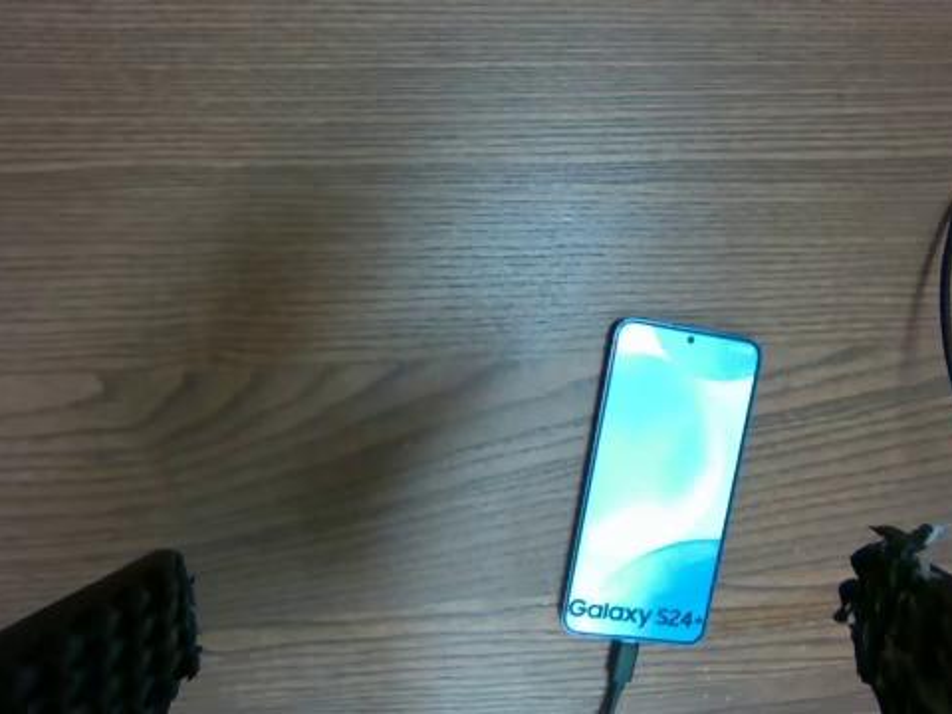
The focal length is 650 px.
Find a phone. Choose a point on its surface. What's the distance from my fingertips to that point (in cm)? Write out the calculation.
Where the fingertips would meet: pixel (499, 586), depth ~ 9.5 cm
Phone: pixel (683, 369), depth ~ 31.0 cm
Ahead = object depth - fingertip depth = 31.0 - 9.5 = 21.5 cm
Right of the fingertips ~ 8.6 cm
Down from the fingertips ~ -2.8 cm
Straight-line distance = sqrt(ahead**2 + right**2 + down**2) = sqrt(21.5**2 + 8.6**2 + (-2.8)**2) = 23.3 cm
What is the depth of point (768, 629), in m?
0.341
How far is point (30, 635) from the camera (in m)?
0.065
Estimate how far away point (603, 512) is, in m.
0.313
